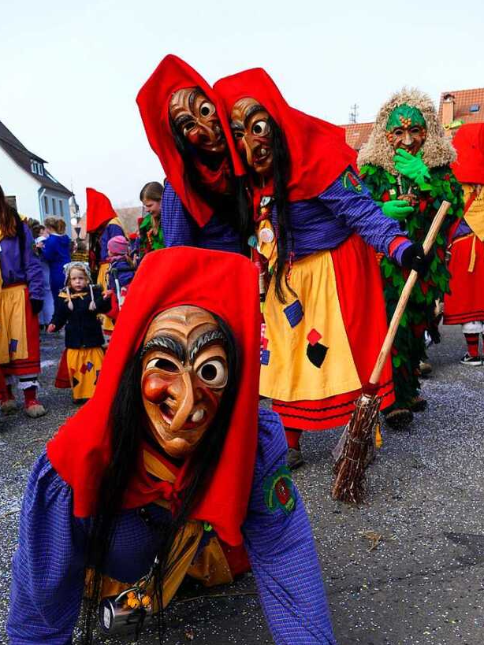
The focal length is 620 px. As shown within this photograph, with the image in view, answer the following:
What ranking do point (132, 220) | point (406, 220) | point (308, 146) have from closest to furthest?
point (308, 146) → point (406, 220) → point (132, 220)

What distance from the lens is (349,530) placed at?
2745 mm

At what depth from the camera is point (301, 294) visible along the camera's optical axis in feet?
10.5

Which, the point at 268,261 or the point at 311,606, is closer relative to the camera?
the point at 311,606

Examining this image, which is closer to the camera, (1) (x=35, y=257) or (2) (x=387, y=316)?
(2) (x=387, y=316)

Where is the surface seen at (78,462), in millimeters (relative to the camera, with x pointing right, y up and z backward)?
(-393, -337, -1486)

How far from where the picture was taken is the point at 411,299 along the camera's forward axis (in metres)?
4.11

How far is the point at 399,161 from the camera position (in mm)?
4028

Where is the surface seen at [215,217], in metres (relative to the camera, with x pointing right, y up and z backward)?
(-0.13, 0.53, -3.21)

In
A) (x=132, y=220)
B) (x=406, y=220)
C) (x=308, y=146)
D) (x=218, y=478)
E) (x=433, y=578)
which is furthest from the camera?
(x=132, y=220)

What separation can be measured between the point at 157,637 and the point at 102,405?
1.02m

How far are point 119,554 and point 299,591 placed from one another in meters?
0.51

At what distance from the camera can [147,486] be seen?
163 centimetres

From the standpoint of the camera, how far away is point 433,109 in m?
4.09

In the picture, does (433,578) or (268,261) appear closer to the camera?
(433,578)

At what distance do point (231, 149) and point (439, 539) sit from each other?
77.3 inches

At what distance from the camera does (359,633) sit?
79.2 inches

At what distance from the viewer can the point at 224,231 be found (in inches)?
128

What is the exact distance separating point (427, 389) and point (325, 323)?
2352 mm

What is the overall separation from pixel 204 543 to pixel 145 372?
71cm

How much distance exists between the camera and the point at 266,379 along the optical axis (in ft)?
10.6

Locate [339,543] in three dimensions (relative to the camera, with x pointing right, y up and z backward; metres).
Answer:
(0.42, -0.95, -2.62)

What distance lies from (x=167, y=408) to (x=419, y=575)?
4.66 feet
